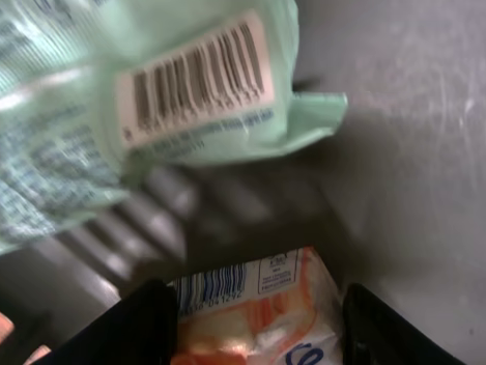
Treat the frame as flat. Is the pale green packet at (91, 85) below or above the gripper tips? Above.
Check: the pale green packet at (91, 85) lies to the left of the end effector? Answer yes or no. Yes.
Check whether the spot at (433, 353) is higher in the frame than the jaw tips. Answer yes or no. No.
